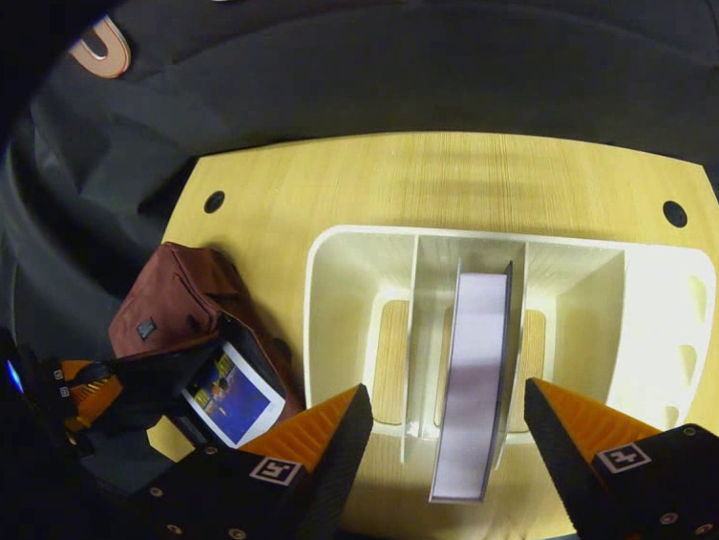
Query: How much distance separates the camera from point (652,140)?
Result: 253 mm
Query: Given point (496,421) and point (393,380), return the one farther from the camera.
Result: point (393,380)
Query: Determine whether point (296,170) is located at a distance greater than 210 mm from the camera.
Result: yes
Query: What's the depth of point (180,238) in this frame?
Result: 576 mm
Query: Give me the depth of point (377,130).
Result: 438 mm
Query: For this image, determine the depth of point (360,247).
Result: 250 mm
